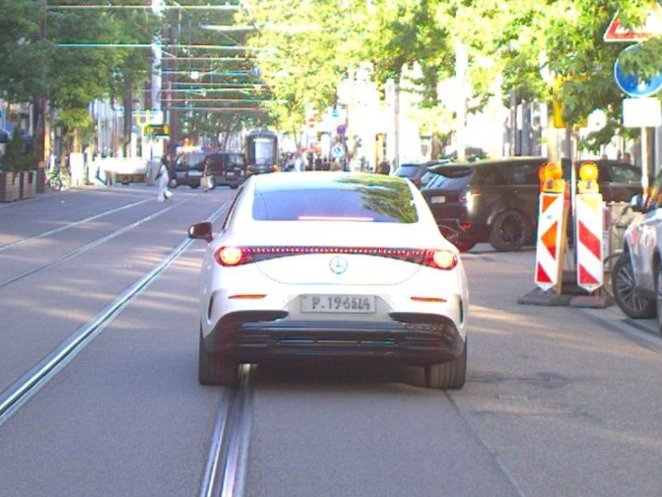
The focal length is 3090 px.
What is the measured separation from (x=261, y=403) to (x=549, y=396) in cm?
224

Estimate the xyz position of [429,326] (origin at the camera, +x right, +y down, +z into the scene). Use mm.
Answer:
(631, 496, 19857)

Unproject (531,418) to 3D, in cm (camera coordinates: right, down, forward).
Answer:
(122, 102, 1878)

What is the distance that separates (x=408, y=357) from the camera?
65.3ft

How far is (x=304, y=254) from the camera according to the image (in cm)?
1990

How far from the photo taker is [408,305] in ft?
64.5

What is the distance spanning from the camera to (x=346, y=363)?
20.1 meters

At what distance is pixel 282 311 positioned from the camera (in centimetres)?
1981

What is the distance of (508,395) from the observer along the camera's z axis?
20681mm

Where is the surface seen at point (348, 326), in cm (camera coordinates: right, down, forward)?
(11, 50, 1984)

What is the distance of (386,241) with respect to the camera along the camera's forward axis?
19.9m

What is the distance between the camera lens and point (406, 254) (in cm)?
1987

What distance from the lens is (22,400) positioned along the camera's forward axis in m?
19.6
